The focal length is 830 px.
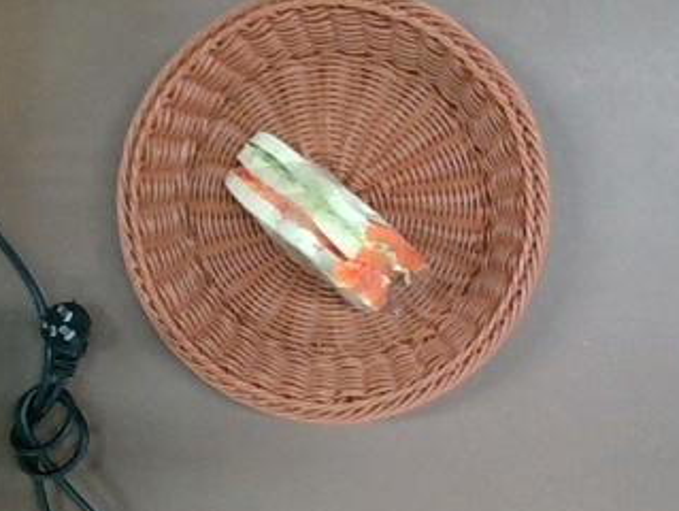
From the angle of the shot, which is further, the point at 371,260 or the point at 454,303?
the point at 454,303

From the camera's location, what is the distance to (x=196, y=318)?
1.952 ft

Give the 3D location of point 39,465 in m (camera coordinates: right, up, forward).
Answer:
(-0.233, -0.164, 0.638)

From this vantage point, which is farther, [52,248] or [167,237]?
[52,248]

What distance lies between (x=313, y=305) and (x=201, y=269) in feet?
0.286

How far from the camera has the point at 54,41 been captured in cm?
62.4

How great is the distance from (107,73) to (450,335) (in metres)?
0.315

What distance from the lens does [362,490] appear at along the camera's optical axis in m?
0.629

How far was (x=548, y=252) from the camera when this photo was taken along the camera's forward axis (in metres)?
0.600

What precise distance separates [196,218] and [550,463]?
1.056 ft

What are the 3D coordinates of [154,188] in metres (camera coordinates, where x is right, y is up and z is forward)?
(-0.129, 0.046, 0.588)

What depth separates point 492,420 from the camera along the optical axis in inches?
24.17

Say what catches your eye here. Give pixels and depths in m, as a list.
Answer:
- sandwich (324, 220): 0.505 m

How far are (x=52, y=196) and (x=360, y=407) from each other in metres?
0.283

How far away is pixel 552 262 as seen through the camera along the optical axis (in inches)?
23.63

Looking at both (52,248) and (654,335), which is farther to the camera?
(52,248)

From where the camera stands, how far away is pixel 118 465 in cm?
64.7

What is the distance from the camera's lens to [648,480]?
0.605m
